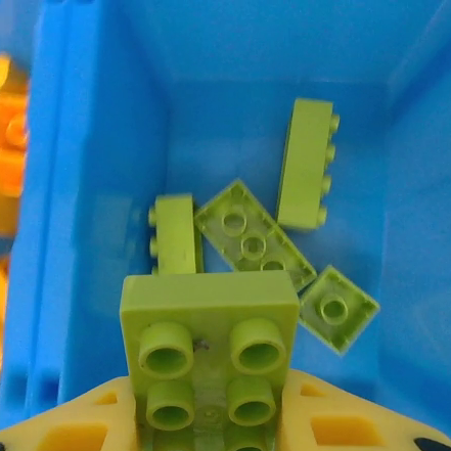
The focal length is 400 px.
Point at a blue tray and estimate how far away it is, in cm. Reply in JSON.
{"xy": [164, 96], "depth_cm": 22.2}
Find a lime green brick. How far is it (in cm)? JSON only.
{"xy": [209, 337], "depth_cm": 7.4}
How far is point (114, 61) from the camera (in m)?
0.148
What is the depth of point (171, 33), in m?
0.194
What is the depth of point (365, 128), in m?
0.223
